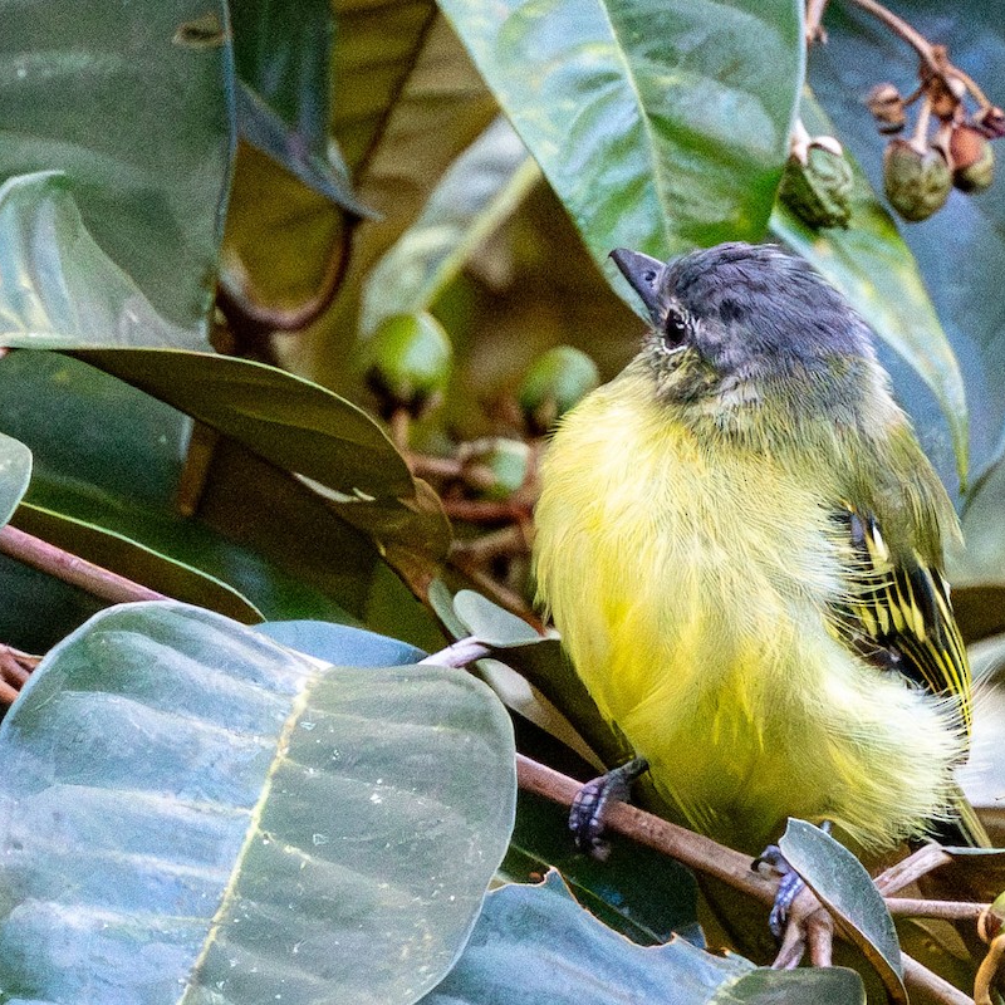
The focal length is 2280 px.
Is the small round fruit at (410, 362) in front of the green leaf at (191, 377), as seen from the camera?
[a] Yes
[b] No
b
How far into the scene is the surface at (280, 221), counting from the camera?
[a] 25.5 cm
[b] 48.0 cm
a
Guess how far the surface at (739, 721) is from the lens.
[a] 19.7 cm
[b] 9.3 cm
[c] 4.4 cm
a
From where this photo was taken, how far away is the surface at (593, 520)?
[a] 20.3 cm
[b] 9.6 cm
a
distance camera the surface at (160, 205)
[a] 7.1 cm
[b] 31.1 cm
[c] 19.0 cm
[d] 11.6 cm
c
